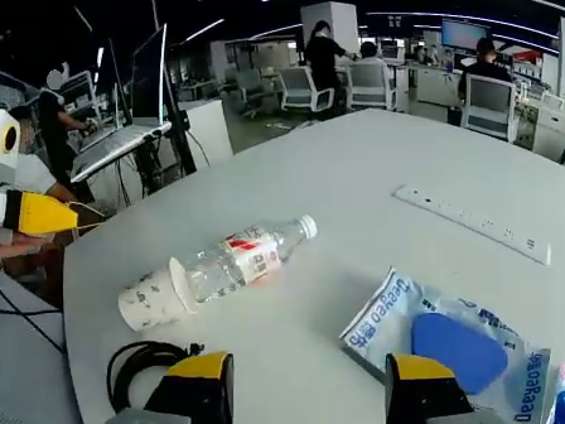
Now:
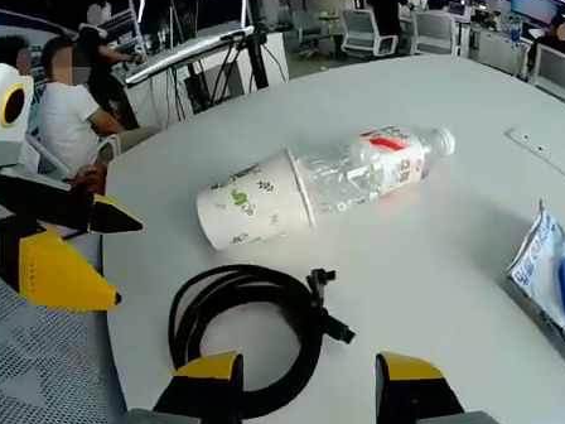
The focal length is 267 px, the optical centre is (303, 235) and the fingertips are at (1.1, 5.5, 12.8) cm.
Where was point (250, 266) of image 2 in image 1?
[154, 342]
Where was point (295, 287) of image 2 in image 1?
[182, 355]
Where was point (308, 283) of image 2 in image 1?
[189, 352]
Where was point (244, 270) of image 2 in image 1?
[150, 345]
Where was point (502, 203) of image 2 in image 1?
[362, 271]
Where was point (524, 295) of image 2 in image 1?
[360, 357]
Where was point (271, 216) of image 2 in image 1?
[161, 309]
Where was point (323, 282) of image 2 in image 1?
[196, 352]
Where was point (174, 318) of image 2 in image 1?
[110, 380]
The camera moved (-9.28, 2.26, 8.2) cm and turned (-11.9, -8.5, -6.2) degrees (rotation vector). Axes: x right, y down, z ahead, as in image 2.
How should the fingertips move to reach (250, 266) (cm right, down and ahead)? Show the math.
Match in image 1: (154, 342)
Lens distortion: too large to triangulate
Estimated depth ≈ 19.9 cm
Right of the camera ≈ -4.1 cm
Down from the camera ≈ 2.4 cm
Offset = (right, down, depth) - fingertips = (-4.1, 2.4, 19.9) - (1.1, 5.5, 12.8) = (-5.2, -3.1, 7.1) cm
Is that point where the fingertips would close? no
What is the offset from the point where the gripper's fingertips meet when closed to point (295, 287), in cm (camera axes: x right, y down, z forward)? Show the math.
Match in image 1: (182, 355)
Lens distortion: too large to triangulate
Estimated depth ≈ 18.7 cm
Right of the camera = (x - centre x) · depth / focal length = (295 - 303) · 18.7 / 267 = -0.6 cm
Down from the camera = (y - centre y) · depth / focal length = (287 - 235) · 18.7 / 267 = 3.6 cm
Offset = (right, down, depth) - fingertips = (-0.6, 3.6, 18.7) - (1.1, 5.5, 12.8) = (-1.7, -1.9, 5.9) cm
Is that point where the fingertips would close? no
